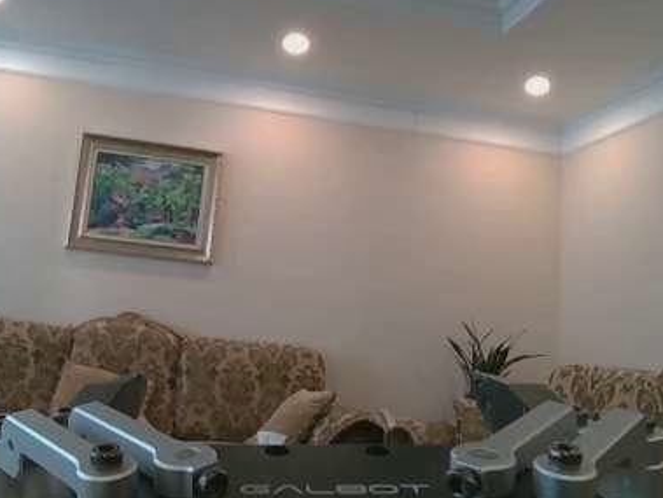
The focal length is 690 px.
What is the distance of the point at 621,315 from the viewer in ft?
12.622

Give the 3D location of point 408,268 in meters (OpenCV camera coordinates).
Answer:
(0.446, 0.111, 4.093)

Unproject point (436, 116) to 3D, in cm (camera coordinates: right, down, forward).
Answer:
(64.6, -82.9, 430.1)

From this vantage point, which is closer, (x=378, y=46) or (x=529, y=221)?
(x=378, y=46)

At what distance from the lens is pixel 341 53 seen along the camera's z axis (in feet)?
12.041

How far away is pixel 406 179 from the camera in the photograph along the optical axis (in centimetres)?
419.5

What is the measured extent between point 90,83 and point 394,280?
2065 mm

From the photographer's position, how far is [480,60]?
3.685m

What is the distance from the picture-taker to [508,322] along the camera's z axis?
4238 mm

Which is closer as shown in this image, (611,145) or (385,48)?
(385,48)

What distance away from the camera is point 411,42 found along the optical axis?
3500 mm

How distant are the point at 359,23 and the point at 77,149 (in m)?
1.644

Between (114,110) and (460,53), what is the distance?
1.898 metres

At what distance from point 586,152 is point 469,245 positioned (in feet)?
3.053

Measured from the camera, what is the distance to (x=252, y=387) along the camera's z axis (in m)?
3.395

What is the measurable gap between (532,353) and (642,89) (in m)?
1.633

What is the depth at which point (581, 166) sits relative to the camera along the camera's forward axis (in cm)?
435.9

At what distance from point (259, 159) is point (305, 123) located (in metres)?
0.368

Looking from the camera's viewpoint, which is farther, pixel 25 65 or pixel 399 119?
pixel 399 119

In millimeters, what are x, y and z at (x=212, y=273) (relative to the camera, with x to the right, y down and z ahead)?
(-657, 133, 3744)

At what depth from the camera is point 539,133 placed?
4512 millimetres
